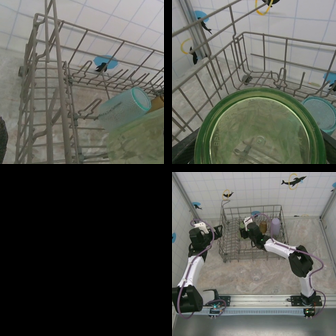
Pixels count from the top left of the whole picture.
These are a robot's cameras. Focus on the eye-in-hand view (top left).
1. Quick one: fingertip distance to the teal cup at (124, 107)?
0.275 m.
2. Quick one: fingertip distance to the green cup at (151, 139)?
0.172 m.
